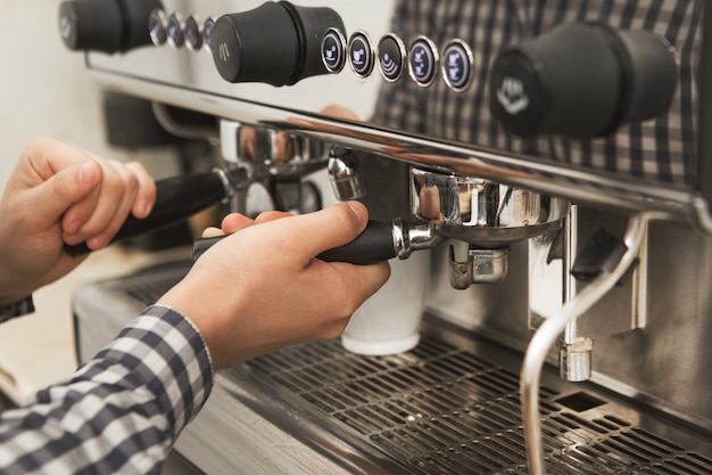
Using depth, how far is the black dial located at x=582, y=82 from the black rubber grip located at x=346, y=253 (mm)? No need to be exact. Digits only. 206
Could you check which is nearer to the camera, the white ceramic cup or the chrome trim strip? chrome trim strip
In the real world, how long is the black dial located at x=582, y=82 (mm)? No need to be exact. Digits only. 81
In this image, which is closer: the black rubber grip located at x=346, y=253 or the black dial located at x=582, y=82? black dial
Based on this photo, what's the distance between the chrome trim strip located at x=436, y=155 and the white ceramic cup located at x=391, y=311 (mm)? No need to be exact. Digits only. 260
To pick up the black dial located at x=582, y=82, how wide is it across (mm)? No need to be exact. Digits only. 49
